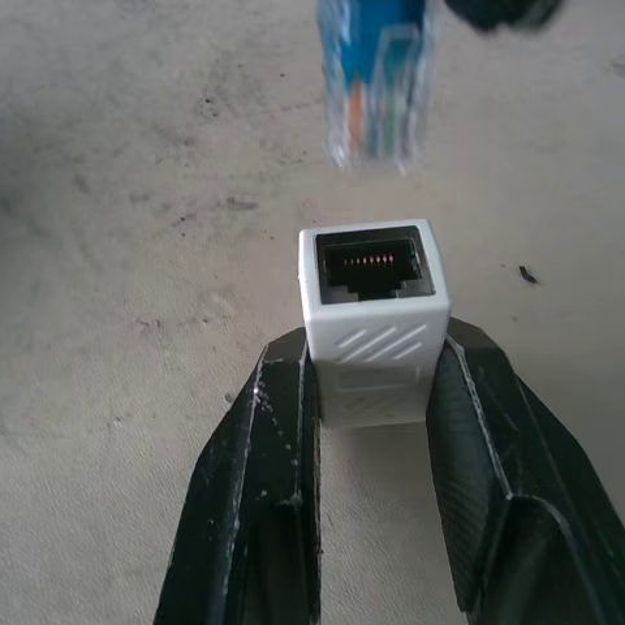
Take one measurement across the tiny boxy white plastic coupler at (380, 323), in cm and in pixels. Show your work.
Actual size ≈ 2.1 cm
Edges: (306, 330), (450, 317)
Size in the image = sqrt((450 - 306)^2 + (330 - 317)^2) = 145 px
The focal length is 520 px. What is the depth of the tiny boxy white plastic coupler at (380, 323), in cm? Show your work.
Depth = focal length * actual size / size in the image = 520 * 2.1 / 145 = 7.5 cm
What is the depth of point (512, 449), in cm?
6.2
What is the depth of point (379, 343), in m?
0.079
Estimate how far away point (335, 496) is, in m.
0.091
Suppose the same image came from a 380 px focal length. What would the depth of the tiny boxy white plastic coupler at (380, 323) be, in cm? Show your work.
Depth = focal length * actual size / size in the image = 380 * 2.1 / 145 = 5.5 cm
